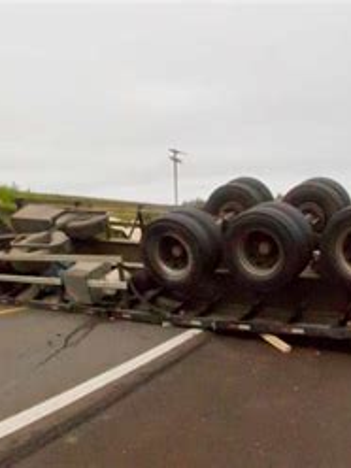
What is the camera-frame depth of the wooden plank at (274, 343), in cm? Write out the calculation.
Edges: (262, 333), (290, 351)
Real span across the view ≈ 36.0 cm
Apparent span = √((290 − 262)² + (351 − 333)²) = 33 px
Focal length ≈ 730 px
Depth = focal length × real span ÷ apparent span = 730 × 36.0 ÷ 33 = 796.4 cm
